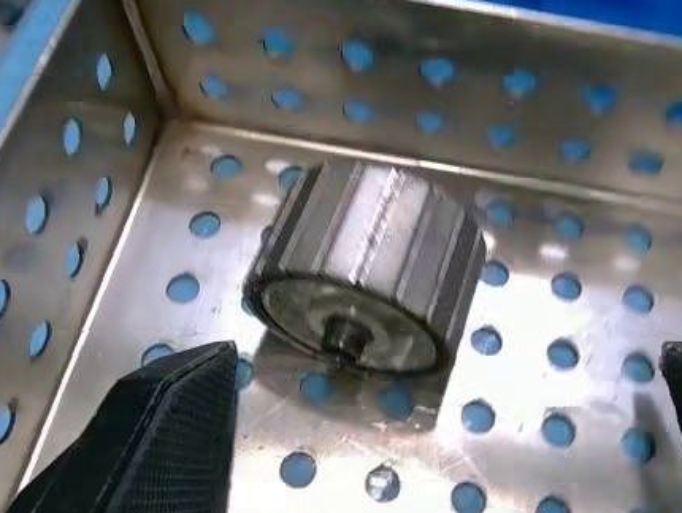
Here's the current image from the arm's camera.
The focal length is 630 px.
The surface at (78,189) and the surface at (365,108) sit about 5.3 centimeters from each other.
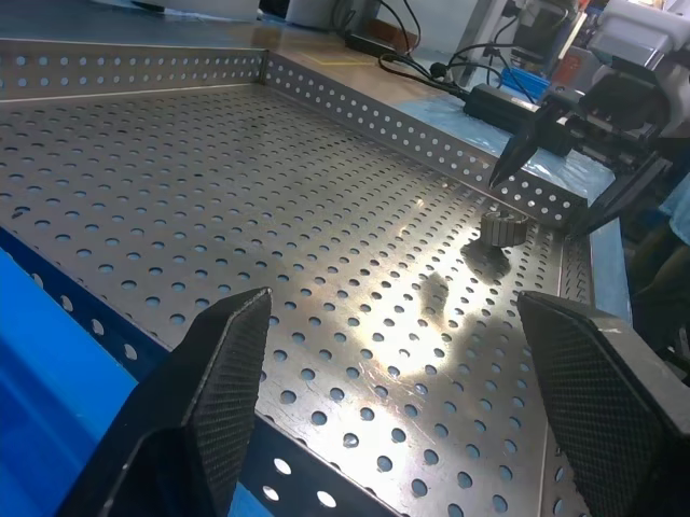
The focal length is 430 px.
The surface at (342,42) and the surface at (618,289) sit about 87.0 centimeters from each other.
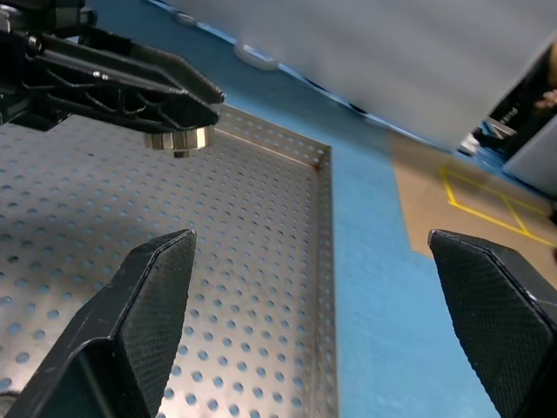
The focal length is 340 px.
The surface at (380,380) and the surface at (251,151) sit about 30.9 centimeters from each other.
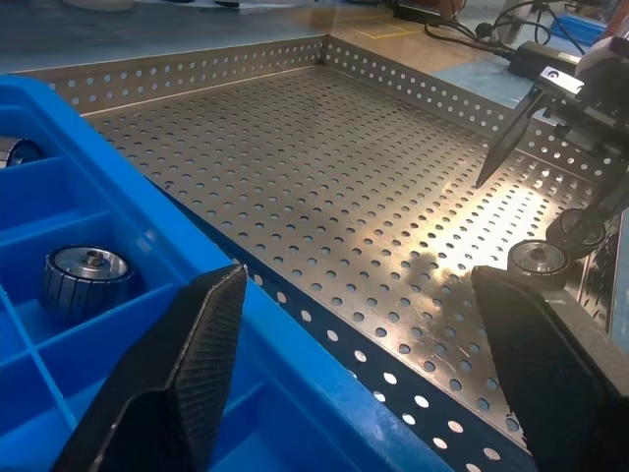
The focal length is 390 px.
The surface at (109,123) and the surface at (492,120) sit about 41.7 centimeters from each other.
